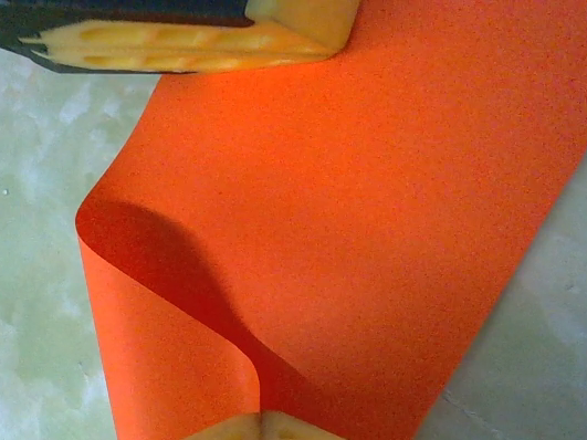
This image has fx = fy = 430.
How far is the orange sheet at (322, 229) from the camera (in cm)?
9.7
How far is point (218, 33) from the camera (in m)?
0.071
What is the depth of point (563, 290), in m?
0.080
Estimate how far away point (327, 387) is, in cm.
9.2
